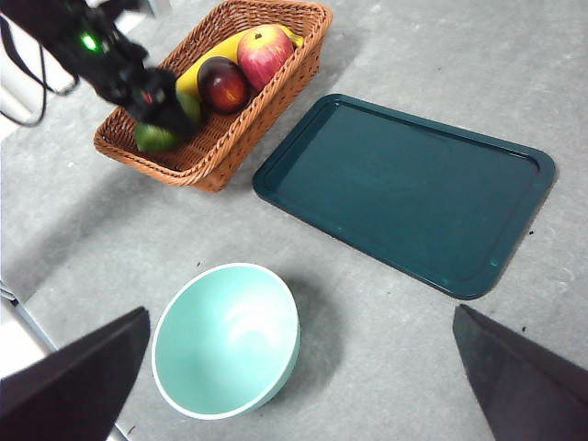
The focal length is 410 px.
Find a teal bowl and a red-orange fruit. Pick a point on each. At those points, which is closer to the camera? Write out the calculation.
Teal bowl: pixel (228, 340), depth ≈ 37.3 cm
Red-orange fruit: pixel (264, 53), depth ≈ 48.1 cm
Comparison: 37.3 < 48.1
Closer: teal bowl
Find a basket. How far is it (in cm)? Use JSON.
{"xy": [241, 133], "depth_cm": 43.6}
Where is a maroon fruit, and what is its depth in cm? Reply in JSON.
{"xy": [222, 83], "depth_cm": 49.1}
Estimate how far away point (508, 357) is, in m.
0.093
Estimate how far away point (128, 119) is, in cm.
53.0
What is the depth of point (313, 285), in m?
0.382
